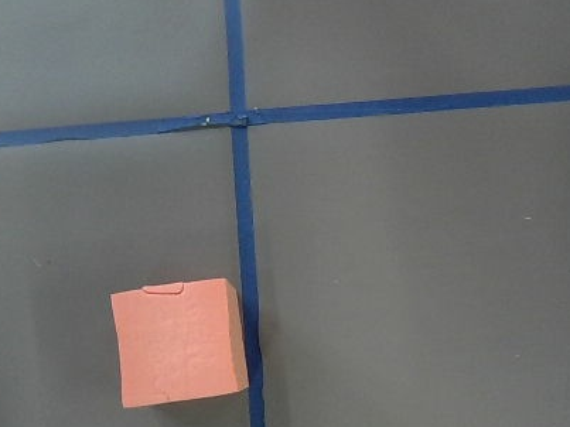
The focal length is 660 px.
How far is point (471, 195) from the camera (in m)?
0.406
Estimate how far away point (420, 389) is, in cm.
39.9
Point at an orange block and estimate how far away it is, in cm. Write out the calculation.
Position in the image: (177, 330)
Edge pixels: (173, 283), (186, 400)
Apparent span = sqrt((186 - 173)^2 + (400 - 283)^2) = 118 px
Physical span: about 6.1 cm
Depth = focal length * physical span / apparent span = 660 * 6.1 / 118 = 34.1 cm
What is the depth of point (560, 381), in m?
0.400
